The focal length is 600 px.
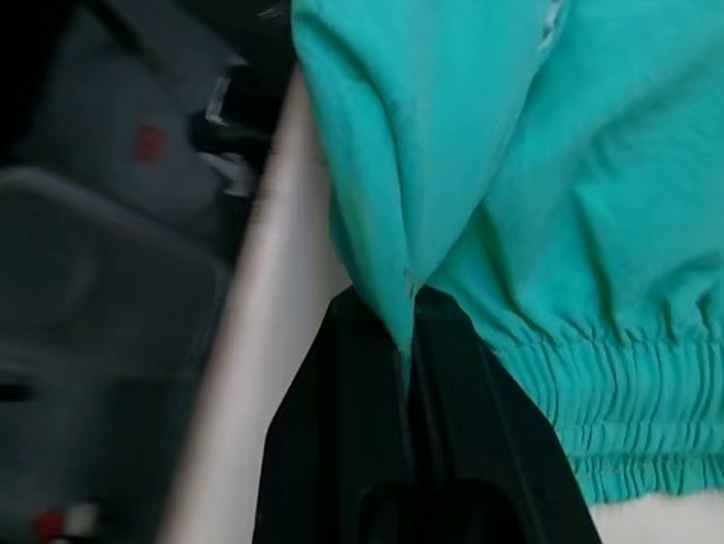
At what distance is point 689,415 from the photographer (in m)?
0.11

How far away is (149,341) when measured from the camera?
1.039 feet

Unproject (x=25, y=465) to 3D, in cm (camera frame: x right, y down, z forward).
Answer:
(-48.7, 28.1, 84.5)

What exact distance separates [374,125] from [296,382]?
31 millimetres

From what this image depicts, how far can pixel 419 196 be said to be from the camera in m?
0.07

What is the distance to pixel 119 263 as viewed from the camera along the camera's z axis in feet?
0.94

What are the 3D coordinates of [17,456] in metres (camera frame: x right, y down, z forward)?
(-0.499, 0.268, 0.845)

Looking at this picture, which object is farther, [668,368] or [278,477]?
[668,368]

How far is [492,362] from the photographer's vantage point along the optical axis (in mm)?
73

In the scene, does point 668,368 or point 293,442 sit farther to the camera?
point 668,368

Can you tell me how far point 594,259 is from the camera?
112 mm

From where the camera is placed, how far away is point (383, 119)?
0.07m

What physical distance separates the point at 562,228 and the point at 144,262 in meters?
0.24

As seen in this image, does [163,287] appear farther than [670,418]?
Yes

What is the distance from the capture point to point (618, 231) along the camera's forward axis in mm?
111

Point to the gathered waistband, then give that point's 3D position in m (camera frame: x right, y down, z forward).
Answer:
(665,391), at (0.054, 0.021, 0.111)
